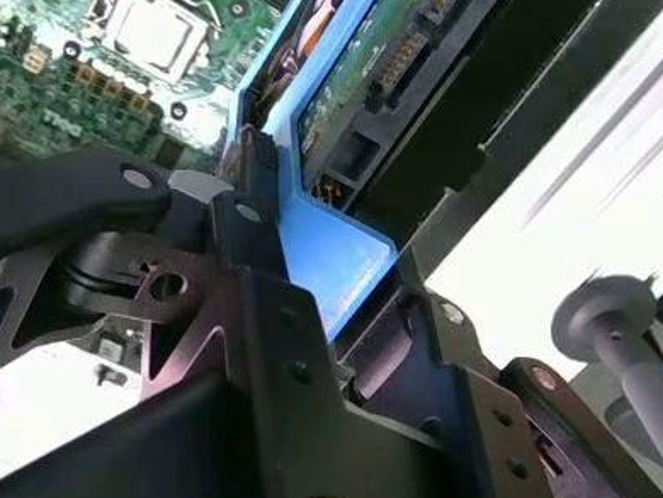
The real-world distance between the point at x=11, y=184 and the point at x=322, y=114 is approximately 0.08 m.
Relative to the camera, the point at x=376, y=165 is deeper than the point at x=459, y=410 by 0.04 m.
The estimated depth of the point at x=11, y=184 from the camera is 0.09 m.
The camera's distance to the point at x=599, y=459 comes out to 0.11 m.
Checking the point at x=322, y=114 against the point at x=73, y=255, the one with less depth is the point at x=73, y=255.
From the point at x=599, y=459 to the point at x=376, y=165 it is 0.07 m.
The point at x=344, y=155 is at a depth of 0.14 m.
